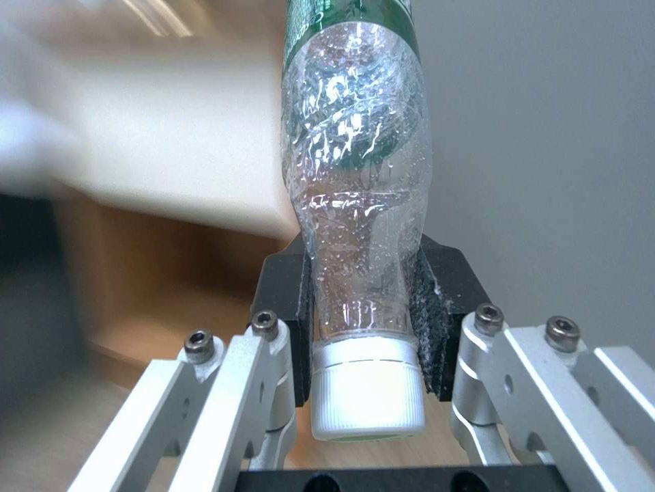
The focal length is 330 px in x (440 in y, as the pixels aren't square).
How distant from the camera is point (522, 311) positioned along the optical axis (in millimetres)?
584

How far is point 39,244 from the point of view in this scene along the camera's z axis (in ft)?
1.409

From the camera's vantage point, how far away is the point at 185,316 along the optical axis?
538mm

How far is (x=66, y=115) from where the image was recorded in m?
0.428

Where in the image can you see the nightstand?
(172, 178)

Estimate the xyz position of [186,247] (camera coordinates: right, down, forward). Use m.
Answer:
(-0.260, 0.003, 0.604)

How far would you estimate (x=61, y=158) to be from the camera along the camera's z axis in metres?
0.431

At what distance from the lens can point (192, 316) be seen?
0.541 meters

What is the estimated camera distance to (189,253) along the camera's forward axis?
60.9cm

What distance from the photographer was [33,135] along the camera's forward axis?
40.5 centimetres
